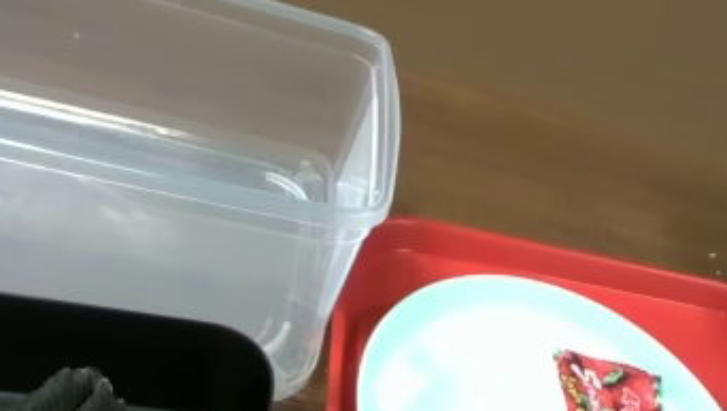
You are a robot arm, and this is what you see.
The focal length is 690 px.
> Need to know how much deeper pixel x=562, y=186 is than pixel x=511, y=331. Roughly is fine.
roughly 143 millimeters
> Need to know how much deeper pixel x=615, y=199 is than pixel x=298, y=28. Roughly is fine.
roughly 136 millimeters
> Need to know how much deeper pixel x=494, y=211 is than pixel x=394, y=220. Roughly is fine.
roughly 63 millimeters
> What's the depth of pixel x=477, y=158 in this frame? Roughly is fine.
roughly 505 millimeters
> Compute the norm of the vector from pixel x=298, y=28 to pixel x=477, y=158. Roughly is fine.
roughly 186 millimeters
